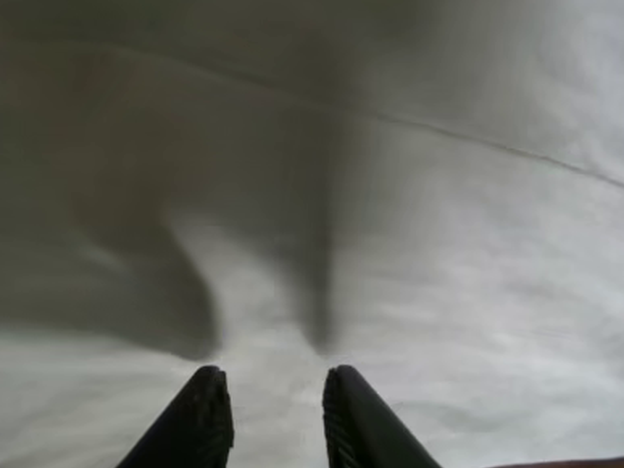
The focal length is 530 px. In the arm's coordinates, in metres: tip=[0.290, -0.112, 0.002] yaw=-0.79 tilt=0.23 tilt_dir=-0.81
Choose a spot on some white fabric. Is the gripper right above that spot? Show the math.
White fabric: at (276, 147)
Going straight down, the gripper lands at: (259, 348)
Error right in the image: about 0.003 m
Error up in the image: about 0.043 m
Image right, in the arm's axes = (cos(yaw), sin(yaw)) = (cos(-0.79), sin(-0.79)) = (0.704, -0.710)
Image up, in the arm's axes = (-sin(yaw), cos(yaw)) = (0.710, 0.704)
Move = error right * image right + error up * image up = 0.003 * (0.704, -0.710) + 0.043 * (0.710, 0.704) = (0.033, 0.028) m
Goal = tip + move = (0.290, -0.112) + (0.033, 0.028) = (0.323, -0.084) m
Length of the move = sqrt(0.033^2 + 0.028^2) = 0.043 m
Lined up (within 0.02 m)? 0.043 >= 0.02, so no
